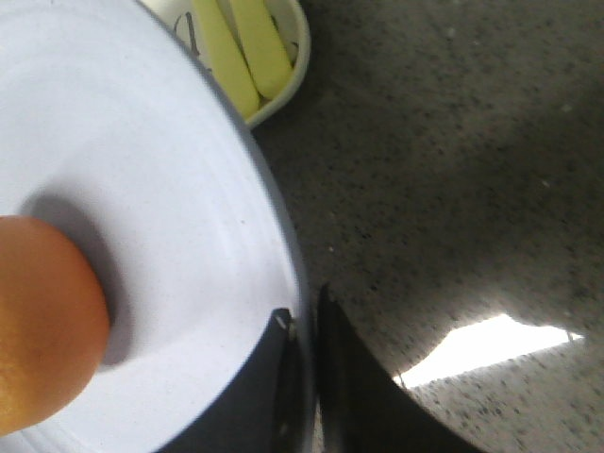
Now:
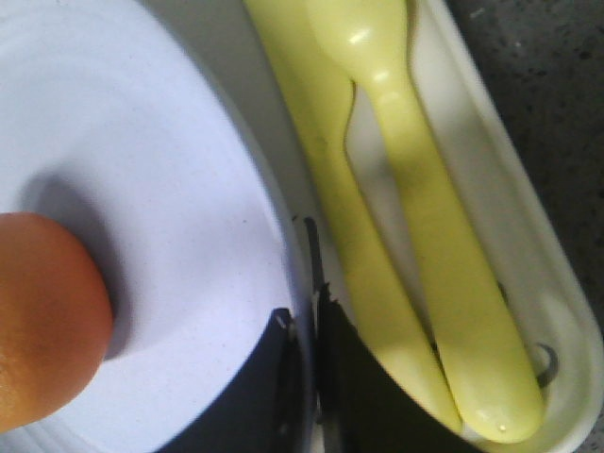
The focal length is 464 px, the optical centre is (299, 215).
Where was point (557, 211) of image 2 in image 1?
out of view
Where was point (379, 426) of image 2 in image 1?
on the gripper
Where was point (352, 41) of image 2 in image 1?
out of view
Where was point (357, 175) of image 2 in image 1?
out of view
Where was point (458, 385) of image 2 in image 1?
[257, 73]
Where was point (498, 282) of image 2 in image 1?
[273, 14]
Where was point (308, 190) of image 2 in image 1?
out of view
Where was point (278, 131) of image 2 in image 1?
out of view
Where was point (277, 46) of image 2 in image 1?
out of view
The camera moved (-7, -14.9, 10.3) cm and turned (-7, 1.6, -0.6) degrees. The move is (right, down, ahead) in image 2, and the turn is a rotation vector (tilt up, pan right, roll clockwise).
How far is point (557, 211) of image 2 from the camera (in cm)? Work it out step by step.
In image 1: out of view, so can't triangulate
Depth by eye ≈ 11.8 cm
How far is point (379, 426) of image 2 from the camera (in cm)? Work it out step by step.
In image 1: it moves with the camera, so can't triangulate
Depth by eye ≈ 6.6 cm
